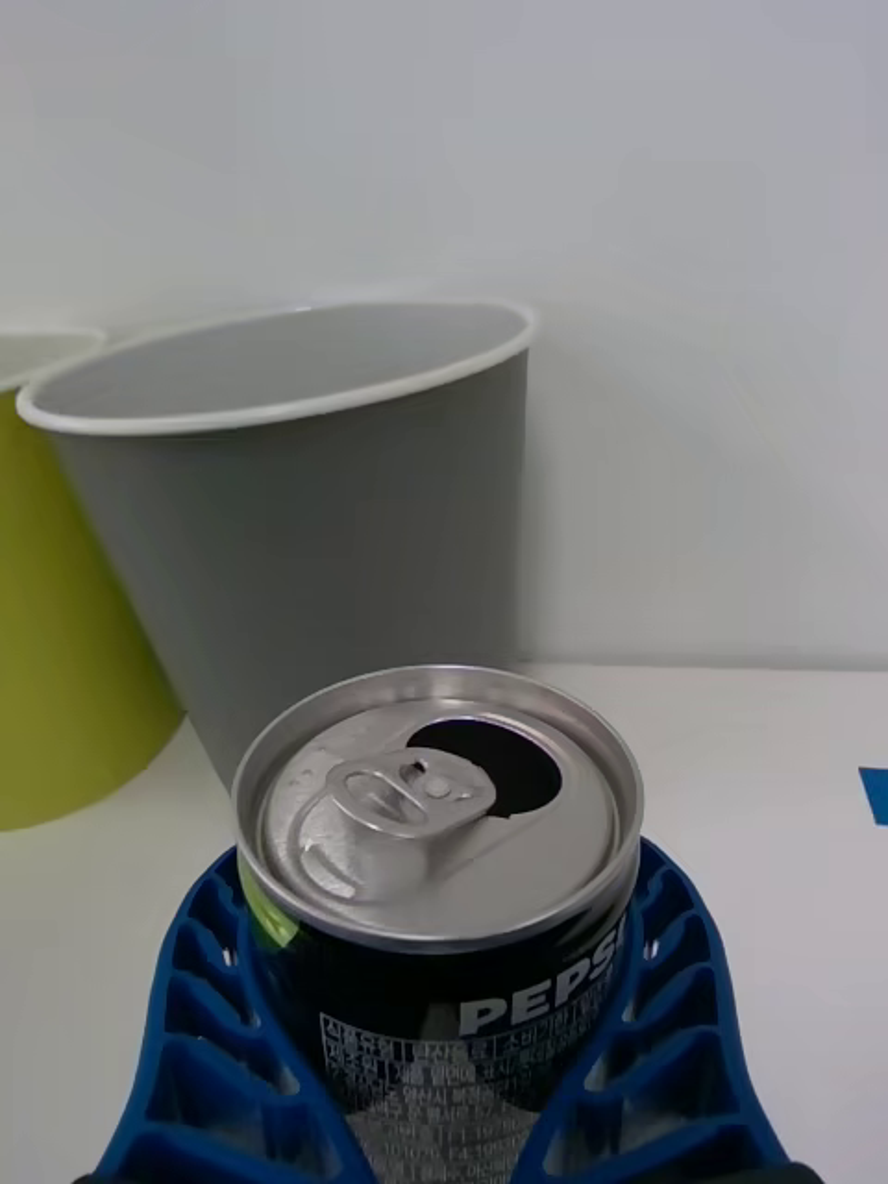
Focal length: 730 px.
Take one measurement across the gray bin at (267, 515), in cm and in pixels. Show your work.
Actual size ≈ 16.7 cm
Edge pixels: (126, 586), (523, 418)
Apparent size = sqrt((523 - 126)^2 + (586 - 418)^2) = 431 px
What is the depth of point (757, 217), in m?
0.329
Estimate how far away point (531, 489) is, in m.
0.420
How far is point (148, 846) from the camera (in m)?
0.377
